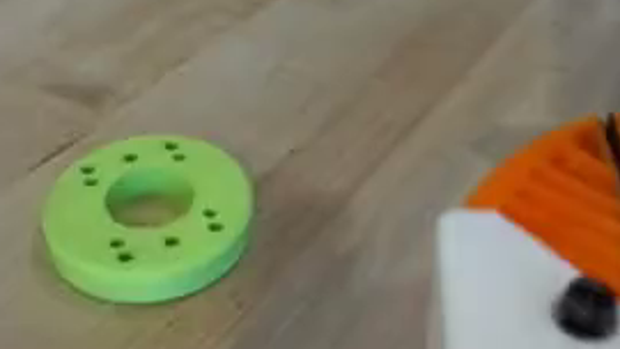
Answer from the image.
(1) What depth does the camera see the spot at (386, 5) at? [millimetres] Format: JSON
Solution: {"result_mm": 535}
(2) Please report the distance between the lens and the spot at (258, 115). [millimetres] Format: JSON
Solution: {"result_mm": 448}
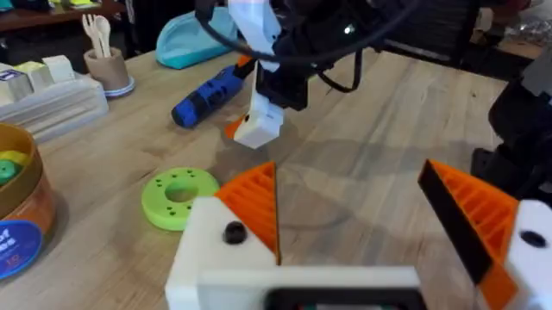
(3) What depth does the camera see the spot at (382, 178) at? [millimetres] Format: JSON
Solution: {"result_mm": 443}
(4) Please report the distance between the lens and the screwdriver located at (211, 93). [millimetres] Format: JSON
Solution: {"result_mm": 518}
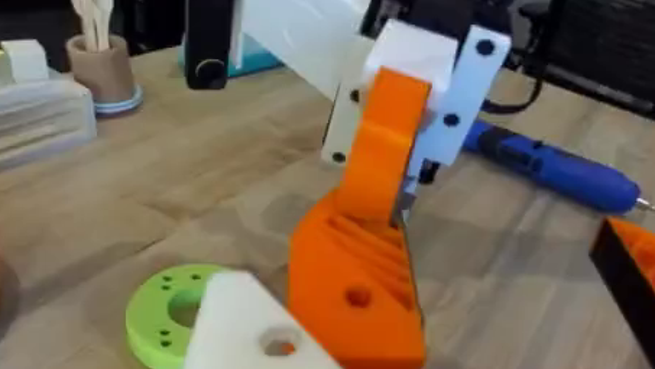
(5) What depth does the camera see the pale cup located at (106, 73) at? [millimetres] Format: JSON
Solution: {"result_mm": 563}
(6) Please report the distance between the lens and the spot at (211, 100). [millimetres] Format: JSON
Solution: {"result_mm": 651}
